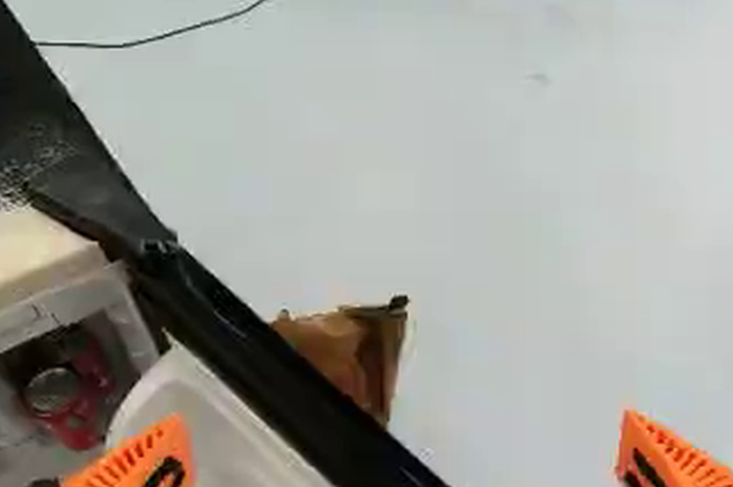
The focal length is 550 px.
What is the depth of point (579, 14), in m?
2.337
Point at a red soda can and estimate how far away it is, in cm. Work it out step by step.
Position in the image: (60, 399)
Opposite edges: (47, 429), (87, 385)
Span in the image = sqrt((87 - 47)^2 + (429 - 385)^2) = 59 px
Real span ≈ 5.8 cm
Distance = focal length * real span / span in the image = 550 * 5.8 / 59 = 54.1 cm
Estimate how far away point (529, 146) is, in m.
1.763
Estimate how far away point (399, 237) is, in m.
1.453
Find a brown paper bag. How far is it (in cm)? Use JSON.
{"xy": [349, 342], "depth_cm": 91.6}
